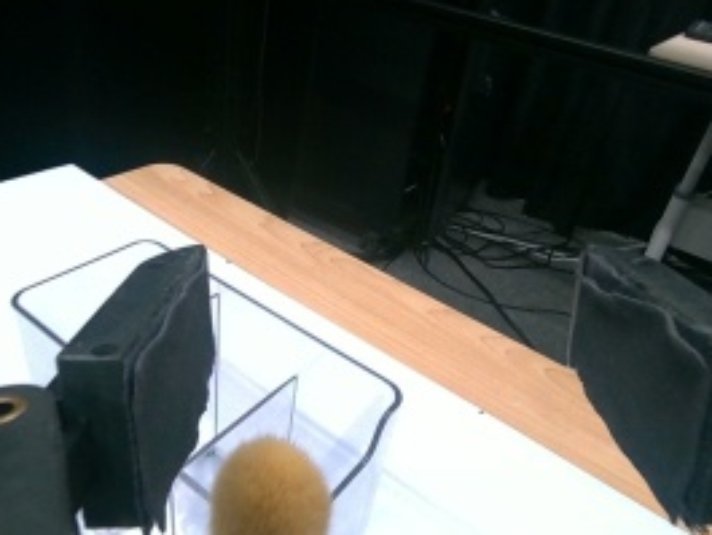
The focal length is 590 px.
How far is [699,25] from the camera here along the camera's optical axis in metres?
1.184

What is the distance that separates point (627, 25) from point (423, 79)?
0.716 meters

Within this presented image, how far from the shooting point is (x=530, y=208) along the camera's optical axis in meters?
2.106

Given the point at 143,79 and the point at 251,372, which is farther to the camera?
the point at 143,79

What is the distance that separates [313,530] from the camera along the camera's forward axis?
0.093 m

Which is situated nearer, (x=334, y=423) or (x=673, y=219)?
(x=334, y=423)

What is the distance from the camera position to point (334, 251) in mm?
479

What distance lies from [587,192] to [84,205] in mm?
1841

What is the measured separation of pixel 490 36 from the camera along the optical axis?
97.6 cm

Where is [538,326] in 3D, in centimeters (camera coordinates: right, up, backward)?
(49.3, -15.9, -159.8)

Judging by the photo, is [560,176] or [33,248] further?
[560,176]

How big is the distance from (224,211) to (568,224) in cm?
174.9

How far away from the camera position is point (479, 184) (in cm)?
217.6

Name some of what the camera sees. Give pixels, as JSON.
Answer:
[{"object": "organizer", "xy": [221, 375]}]

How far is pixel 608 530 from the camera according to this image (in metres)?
0.278

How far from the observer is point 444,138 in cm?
154.6

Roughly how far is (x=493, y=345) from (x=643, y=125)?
5.579ft

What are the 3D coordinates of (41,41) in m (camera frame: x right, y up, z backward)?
(-0.586, 0.421, -1.052)
